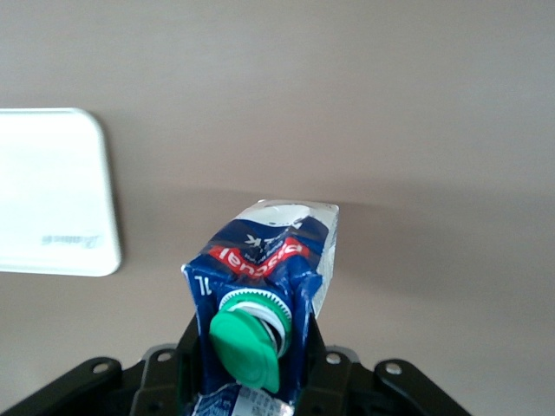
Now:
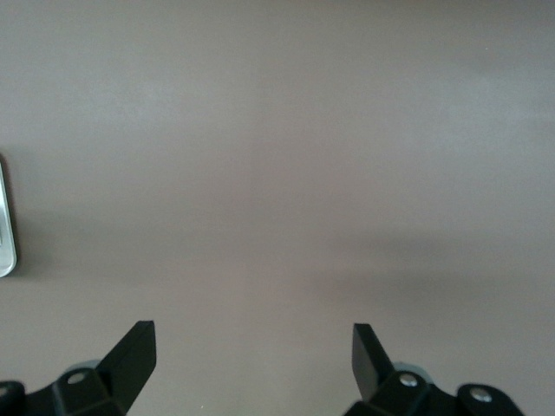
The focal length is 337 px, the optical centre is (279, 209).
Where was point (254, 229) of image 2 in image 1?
[437, 240]
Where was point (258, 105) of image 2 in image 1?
[477, 55]
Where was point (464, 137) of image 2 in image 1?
out of view
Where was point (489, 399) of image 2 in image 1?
on the gripper
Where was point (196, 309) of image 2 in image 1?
[338, 336]
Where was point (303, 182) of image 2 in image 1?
[524, 178]
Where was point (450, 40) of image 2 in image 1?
out of view
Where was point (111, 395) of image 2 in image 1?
on the gripper
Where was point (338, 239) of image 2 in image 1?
out of view
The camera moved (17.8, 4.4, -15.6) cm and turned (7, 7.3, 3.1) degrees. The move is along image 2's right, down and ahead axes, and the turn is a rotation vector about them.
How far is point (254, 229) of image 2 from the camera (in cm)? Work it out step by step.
In image 1: (437, 240)
Lens distortion: small
Corrected for the turn = (437, 240) rotated by (-7, -7.3, -3.1) degrees = (392, 272)
Disparity in x = 392 − 254 = 138 px
Pixels from centre = 392 − 279 = 113 px
Depth = (focal length × move right − pixels from centre × move ahead) / disparity = (337 × 17.8 − 113 × (-15.6)) / 138 = (5998.6 − (-1762.8)) / 138 = 7761.4 / 138 = 56.2 cm
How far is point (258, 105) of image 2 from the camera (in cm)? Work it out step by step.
In image 1: (477, 55)
Lens distortion: small
Corrected for the turn = (477, 55) rotated by (-7, -7.3, -3.1) degrees = (409, 102)
Disparity in x = 409 − 258 = 151 px
Pixels from centre = 409 − 279 = 130 px
Depth = (focal length × move right − pixels from centre × move ahead) / disparity = (337 × 17.8 − 130 × (-15.6)) / 151 = (5998.6 − (-2028)) / 151 = 8026.6 / 151 = 53.2 cm
